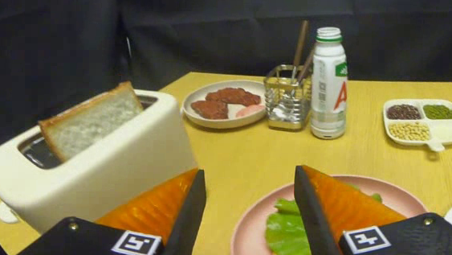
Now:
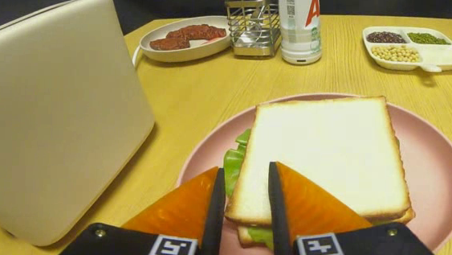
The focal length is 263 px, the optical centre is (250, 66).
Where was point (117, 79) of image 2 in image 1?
[179, 166]
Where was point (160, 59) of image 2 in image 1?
[202, 124]
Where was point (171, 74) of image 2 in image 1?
[212, 140]
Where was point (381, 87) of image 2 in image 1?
[392, 163]
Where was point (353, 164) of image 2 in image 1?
hidden
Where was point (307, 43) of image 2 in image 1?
[333, 123]
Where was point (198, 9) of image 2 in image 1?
[233, 65]
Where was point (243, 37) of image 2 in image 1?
[277, 110]
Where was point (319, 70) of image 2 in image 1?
[341, 146]
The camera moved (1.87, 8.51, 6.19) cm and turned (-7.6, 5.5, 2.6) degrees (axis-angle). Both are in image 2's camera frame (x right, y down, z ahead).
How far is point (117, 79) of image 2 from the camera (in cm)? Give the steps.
In image 1: (179, 166)
Lens distortion: too large to triangulate
Depth: about 22.0 cm
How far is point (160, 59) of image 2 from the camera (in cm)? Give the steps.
In image 1: (202, 124)
Lens distortion: too large to triangulate
Depth: about 45.0 cm
